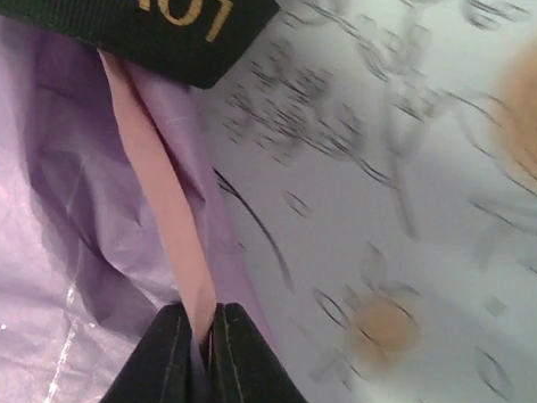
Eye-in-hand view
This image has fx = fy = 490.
What translation, sideways and vertical only, points the jaws at the lilac paper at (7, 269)? Answer in a sentence.

Centering the claw on the lilac paper means moving it 43 mm left and 6 mm up.

Along the gripper's forward direction, how far do the fingertips have left to the lilac paper? Answer in a sentence.

Measured along the approach axis, the fingertips are short of the lilac paper by 10 mm.

